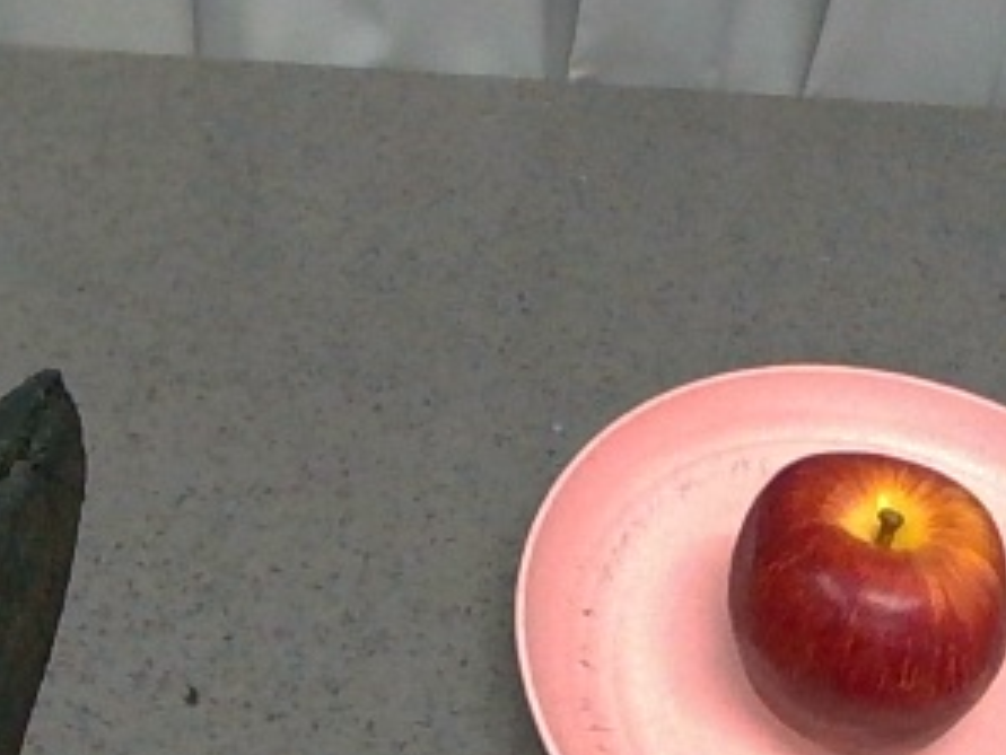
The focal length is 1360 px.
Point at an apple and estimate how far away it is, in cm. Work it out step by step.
Location: (875, 600)
Edges: (853, 734), (888, 455)
Apparent size = √((888 − 853)² + (734 − 455)²) = 281 px
True size ≈ 7.8 cm
Distance from the camera = focal length × true size ÷ apparent size = 1360 × 7.8 ÷ 281 = 37.8 cm
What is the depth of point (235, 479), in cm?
47.5
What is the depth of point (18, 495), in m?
0.086
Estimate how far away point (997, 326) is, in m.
0.573
